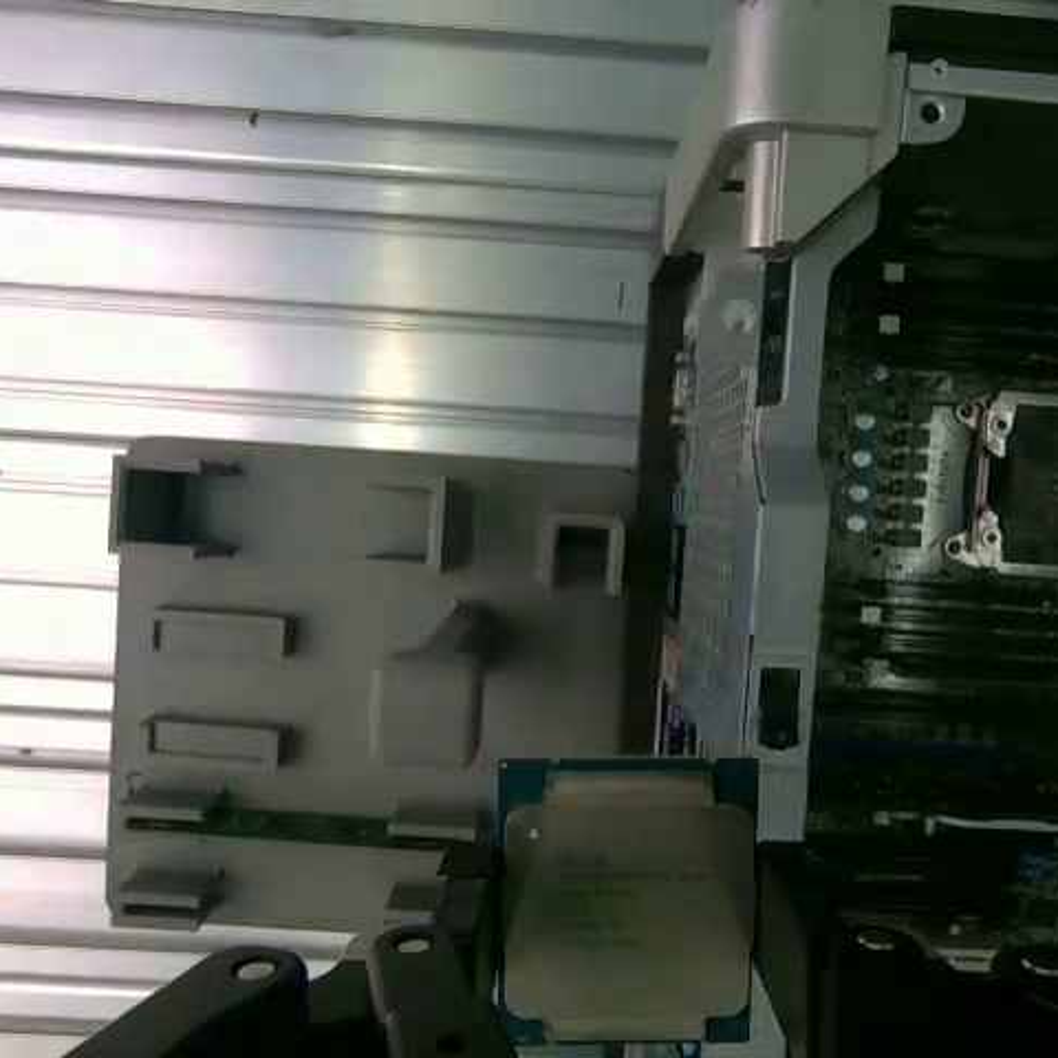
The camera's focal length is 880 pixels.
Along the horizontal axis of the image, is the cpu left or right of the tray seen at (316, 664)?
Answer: right
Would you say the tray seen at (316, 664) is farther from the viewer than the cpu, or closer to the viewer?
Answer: farther
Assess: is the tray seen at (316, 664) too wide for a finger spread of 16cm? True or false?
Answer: true
